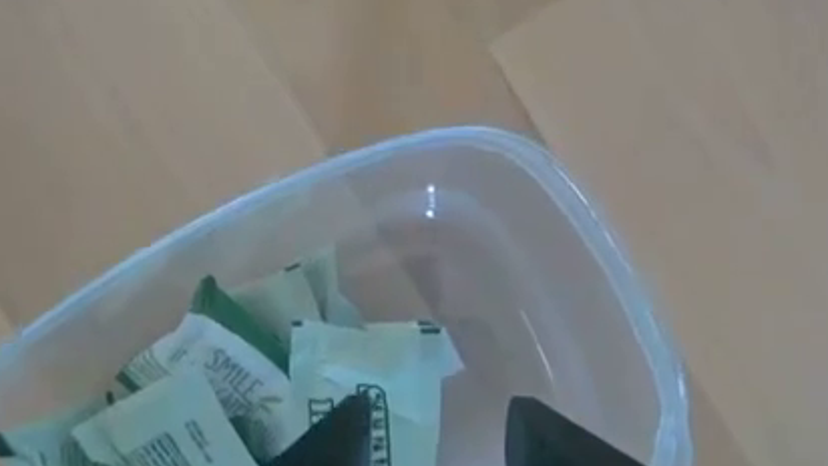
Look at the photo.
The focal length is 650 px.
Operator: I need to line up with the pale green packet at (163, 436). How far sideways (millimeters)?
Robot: 57 millimeters to the left
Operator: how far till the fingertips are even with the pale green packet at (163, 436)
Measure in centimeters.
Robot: 2.8 centimeters
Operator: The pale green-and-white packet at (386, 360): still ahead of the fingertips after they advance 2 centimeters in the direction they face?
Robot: yes
